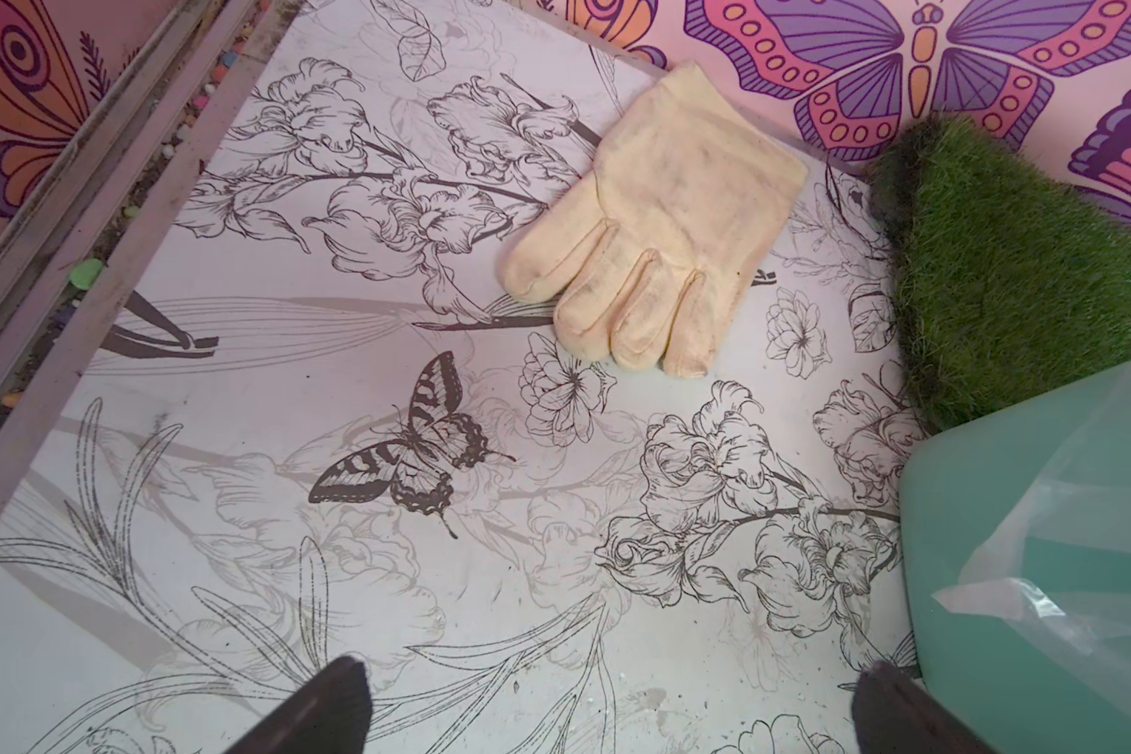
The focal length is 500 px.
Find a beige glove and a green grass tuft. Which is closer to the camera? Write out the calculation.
Beige glove: at (660, 234), depth ≈ 32.6 cm
Green grass tuft: at (1035, 293), depth ≈ 41.0 cm
Compare the depths: 32.6 < 41.0
Answer: beige glove
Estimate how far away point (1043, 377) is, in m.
0.390
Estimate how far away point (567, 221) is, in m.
0.305
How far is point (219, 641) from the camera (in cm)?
20.0
